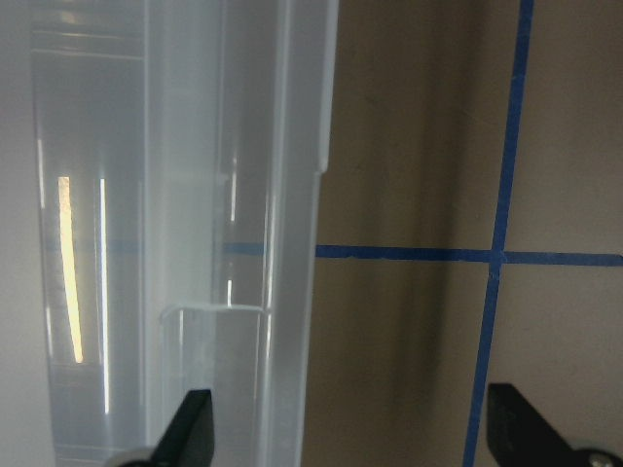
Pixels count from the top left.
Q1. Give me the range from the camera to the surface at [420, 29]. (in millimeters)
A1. About 320 mm.

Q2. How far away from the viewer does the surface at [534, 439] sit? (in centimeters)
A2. About 11.3 cm.

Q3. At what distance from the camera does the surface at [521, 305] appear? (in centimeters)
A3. About 36.7 cm.

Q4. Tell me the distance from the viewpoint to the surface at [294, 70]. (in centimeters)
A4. About 32.0 cm.

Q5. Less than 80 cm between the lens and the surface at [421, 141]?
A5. Yes.

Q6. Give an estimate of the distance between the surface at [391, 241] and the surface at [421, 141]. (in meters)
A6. About 0.079 m.

